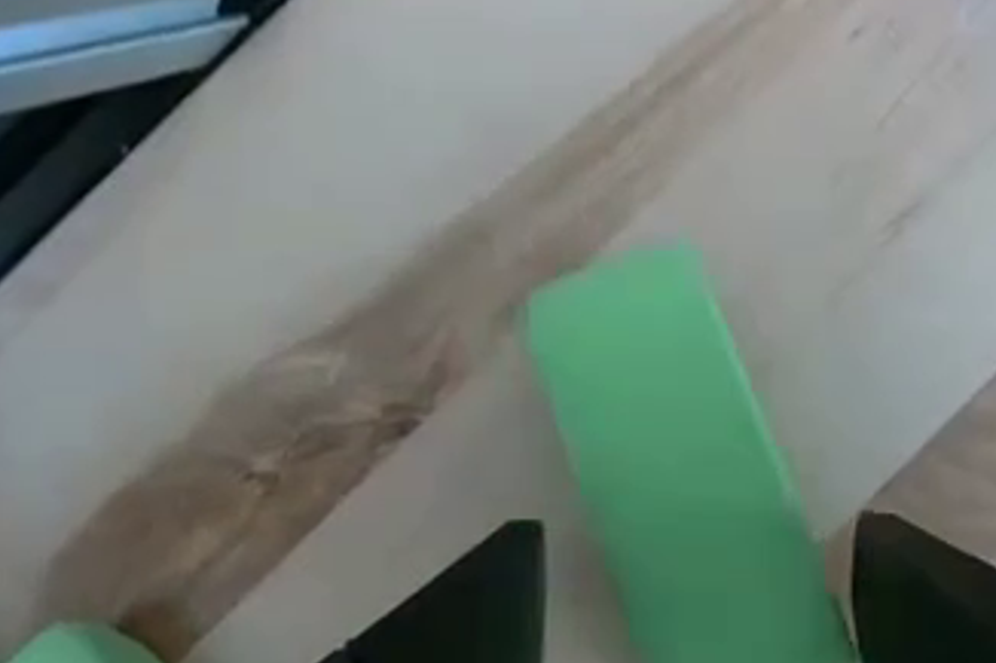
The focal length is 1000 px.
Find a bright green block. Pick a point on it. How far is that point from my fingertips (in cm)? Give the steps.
Where the fingertips would meet: pixel (722, 572), depth ≈ 10.9 cm
Bright green block: pixel (685, 508), depth ≈ 10.0 cm
Forward = object depth − fingertip depth = 10.0 − 10.9 = -0.9 cm
Right of the fingertips ≈ -0.5 cm
Down from the fingertips ≈ -0.8 cm
Straight-line distance = √(forward² + right² + down²) = √((-0.9)² + (-0.5)² + (-0.8)²) = 1.3 cm
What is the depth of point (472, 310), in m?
0.12
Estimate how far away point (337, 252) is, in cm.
12.4
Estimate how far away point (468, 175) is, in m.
0.12
